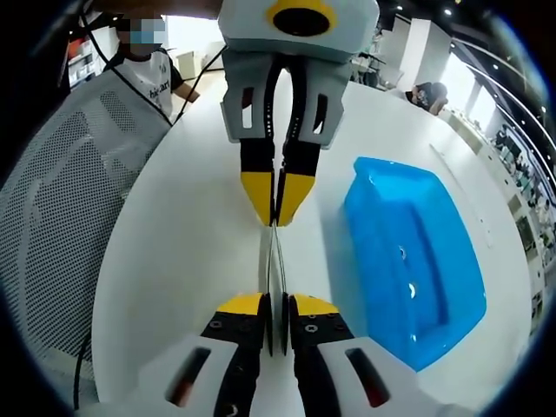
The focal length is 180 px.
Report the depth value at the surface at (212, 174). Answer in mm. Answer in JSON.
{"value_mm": 192}
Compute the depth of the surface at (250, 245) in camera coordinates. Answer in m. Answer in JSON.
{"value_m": 0.148}
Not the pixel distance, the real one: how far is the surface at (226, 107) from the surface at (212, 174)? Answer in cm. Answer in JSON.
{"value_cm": 10.4}
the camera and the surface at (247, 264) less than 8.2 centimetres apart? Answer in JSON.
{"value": false}
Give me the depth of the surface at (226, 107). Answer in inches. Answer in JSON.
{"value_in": 3.9}
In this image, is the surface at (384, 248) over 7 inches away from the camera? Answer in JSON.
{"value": false}
